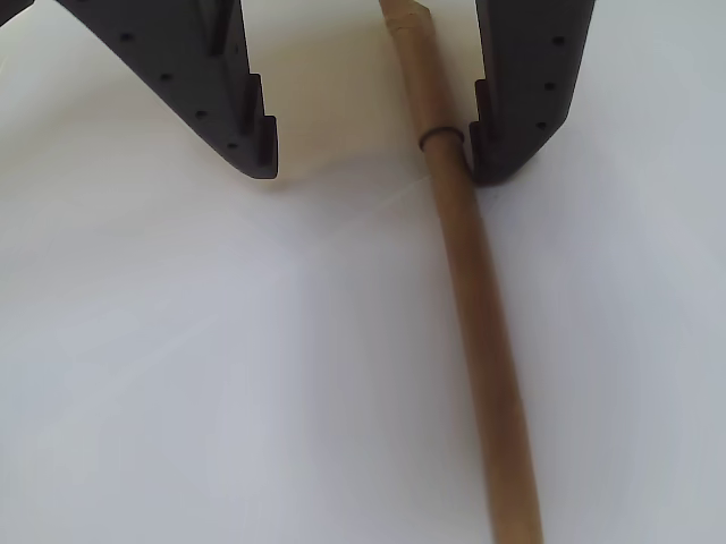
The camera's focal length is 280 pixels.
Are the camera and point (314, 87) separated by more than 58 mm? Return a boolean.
True

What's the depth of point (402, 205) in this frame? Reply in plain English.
I'd say 106 mm.

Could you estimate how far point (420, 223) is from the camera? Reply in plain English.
The depth is 104 mm.

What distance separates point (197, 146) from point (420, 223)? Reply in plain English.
About 99 mm, straight-line.

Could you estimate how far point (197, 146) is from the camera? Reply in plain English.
Maybe 119 mm.

